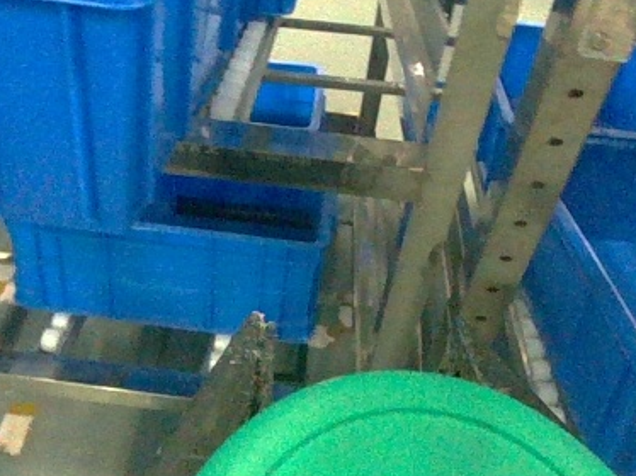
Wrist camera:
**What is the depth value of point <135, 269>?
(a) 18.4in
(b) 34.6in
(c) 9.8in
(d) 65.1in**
b

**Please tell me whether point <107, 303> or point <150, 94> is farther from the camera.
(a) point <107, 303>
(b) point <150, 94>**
a

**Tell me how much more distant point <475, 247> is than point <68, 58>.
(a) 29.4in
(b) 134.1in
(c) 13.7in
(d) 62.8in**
c

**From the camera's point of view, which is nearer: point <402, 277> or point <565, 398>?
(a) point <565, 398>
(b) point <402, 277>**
b

